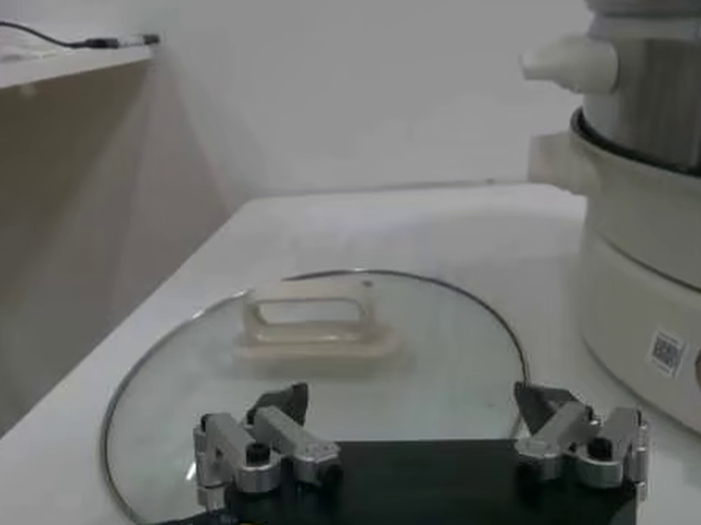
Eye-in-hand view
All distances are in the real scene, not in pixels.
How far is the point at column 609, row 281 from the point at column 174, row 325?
around 34.7 cm
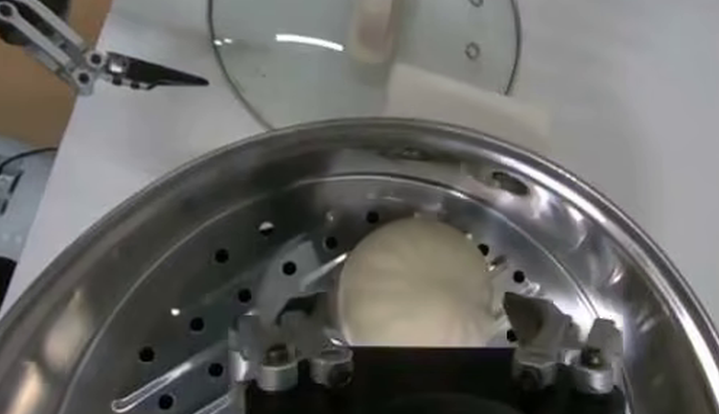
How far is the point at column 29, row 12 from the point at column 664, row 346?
around 35.5 cm
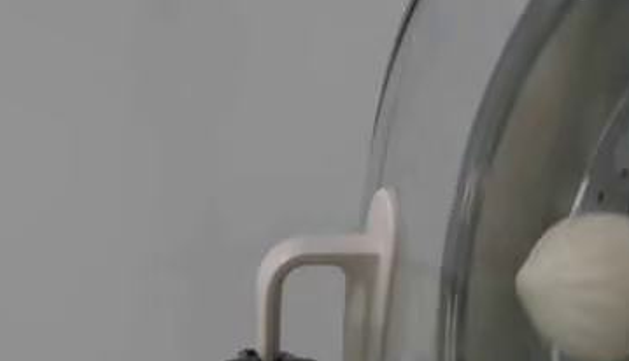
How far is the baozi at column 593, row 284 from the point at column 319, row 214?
around 31.0 cm
